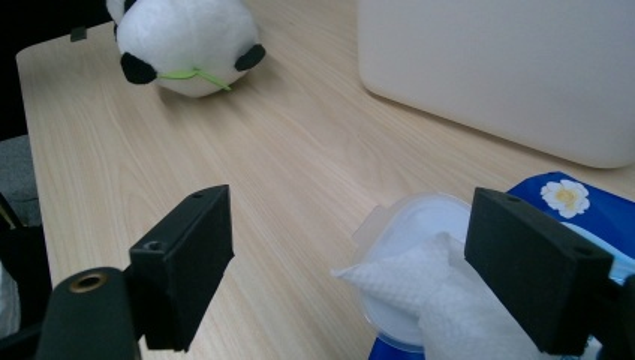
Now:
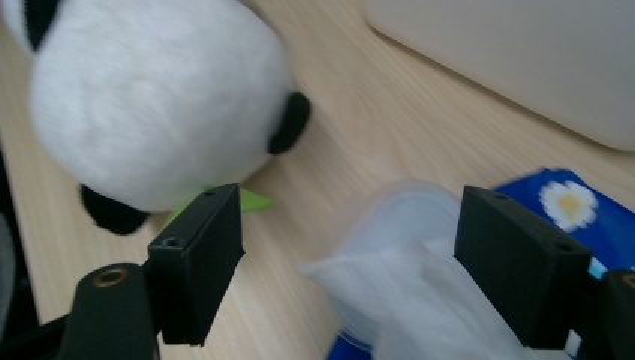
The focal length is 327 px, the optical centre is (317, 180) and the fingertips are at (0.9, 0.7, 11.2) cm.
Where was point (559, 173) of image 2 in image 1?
[552, 174]
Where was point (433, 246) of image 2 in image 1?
[453, 242]
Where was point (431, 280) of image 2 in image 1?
[459, 267]
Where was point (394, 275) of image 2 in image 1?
[423, 269]
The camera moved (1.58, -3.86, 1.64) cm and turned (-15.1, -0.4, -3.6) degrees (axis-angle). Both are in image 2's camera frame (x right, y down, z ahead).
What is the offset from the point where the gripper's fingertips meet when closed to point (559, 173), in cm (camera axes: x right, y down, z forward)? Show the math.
Match in image 1: (552, 174)
Lens distortion: small
With the camera's turn undone = (552, 174) rotated by (15.1, 0.4, 3.6) degrees = (566, 101)
Shift in y = 101 - 173 = -72 px
Pixels from centre = 101 - 180 = -79 px
Depth = (focal length · move down - pixels from centre · move ahead) / shift = (327 · (-3.86) - (-79) · 1.64) / (-72) = (-1262.22 - (-129.56)) / (-72) = -1132.66 / (-72) = 15.7 cm
Right of the camera ≈ 11.8 cm
Down from the camera ≈ -0.3 cm
Offset = (right, down, depth) - fingertips = (11.8, -0.3, 15.7) - (0.9, 0.7, 11.2) = (10.9, -1.0, 4.5) cm
Would closing now pinch that exact spot? no
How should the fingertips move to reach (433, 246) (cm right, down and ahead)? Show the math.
Match in image 1: (453, 242)
Lens distortion: small
With the camera's turn undone = (453, 242) rotated by (15.1, 0.4, 3.6) degrees = (452, 164)
Shift in y = 164 - 246 = -82 px
Pixels from centre = 164 - 180 = -16 px
Depth = (focal length · move down - pixels from centre · move ahead) / shift = (327 · (-3.86) - (-16) · 1.64) / (-82) = (-1262.22 - (-26.24)) / (-82) = -1235.98 / (-82) = 15.1 cm
Right of the camera = (x - centre x) · depth / focal length = (433 - 317) · 15.1 / 327 = 5.4 cm
Down from the camera = (y - centre y) · depth / focal length = (246 - 180) · 15.1 / 327 = 3.0 cm
Offset = (right, down, depth) - fingertips = (5.4, 3.0, 15.1) - (0.9, 0.7, 11.2) = (4.5, 2.3, 3.9) cm
Would closing now pinch that exact spot? no
